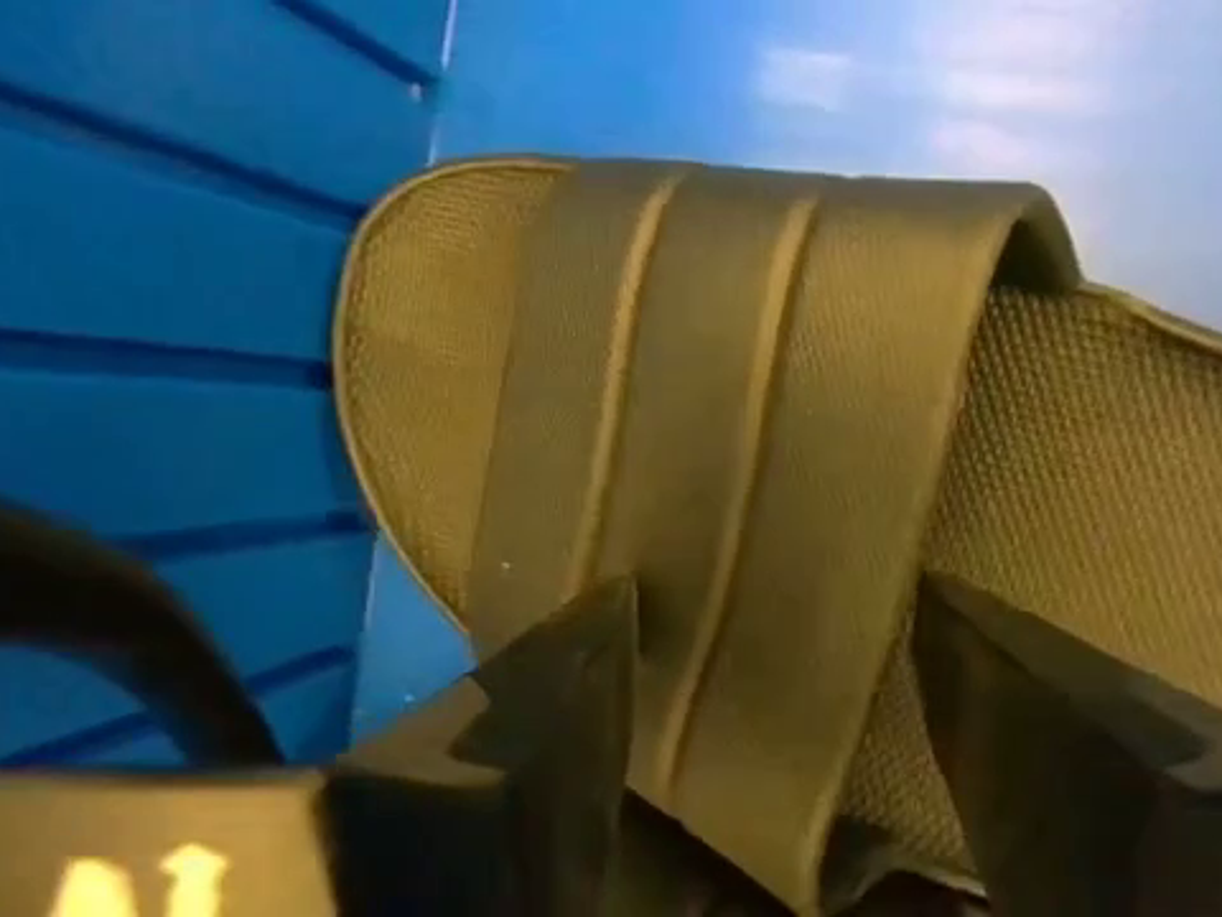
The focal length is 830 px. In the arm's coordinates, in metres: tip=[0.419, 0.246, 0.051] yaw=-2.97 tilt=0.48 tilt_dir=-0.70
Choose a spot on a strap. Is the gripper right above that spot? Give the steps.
Strap: at (754, 434)
Going straight down, the gripper lands at: (785, 609)
Error right in the image: about -0.003 m
Error up in the image: about 0.023 m
Image right, in the arm's axes = (cos(yaw), sin(yaw)) = (cos(-2.97), sin(-2.97)) = (-0.985, -0.171)
Image up, in the arm's axes = (-sin(yaw), cos(yaw)) = (0.171, -0.985)
Move = error right * image right + error up * image up = -0.003 * (-0.985, -0.171) + 0.023 * (0.171, -0.985) = (0.007, -0.022) m
New position = tip + move = (0.419, 0.246) + (0.007, -0.022) = (0.426, 0.224) m
Distance to move = sqrt(0.007^2 + (-0.022)^2) = 0.023 m
Lined up (within 0.02 m)? 0.023 >= 0.02, so no
